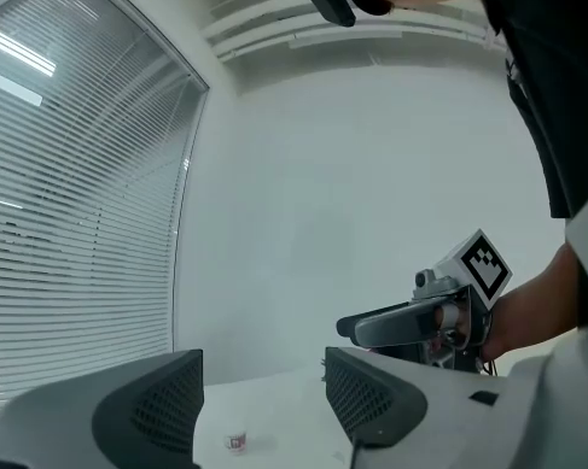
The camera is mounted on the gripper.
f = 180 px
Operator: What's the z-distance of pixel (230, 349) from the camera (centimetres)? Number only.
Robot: 73.0
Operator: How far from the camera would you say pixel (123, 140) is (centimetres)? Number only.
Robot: 49.4
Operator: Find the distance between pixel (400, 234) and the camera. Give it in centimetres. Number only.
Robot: 79.8
